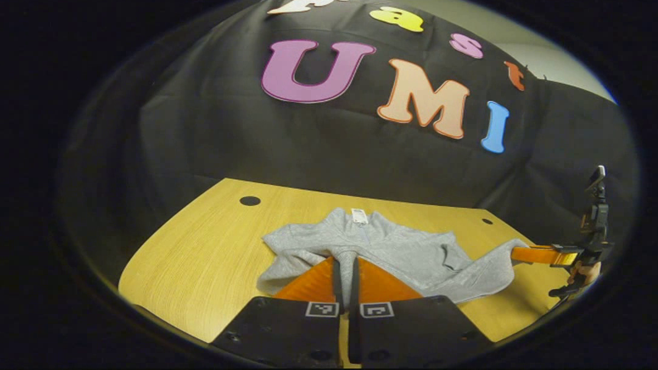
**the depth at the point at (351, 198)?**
Estimated at 66.2 centimeters.

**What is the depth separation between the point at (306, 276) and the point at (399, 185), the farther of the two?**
About 53.6 centimeters further away.

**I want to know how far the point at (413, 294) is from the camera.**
The point at (413, 294) sits about 8.0 centimeters away.

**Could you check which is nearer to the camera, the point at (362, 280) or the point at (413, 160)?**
the point at (362, 280)

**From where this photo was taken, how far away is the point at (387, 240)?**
Roughly 43.4 centimeters.

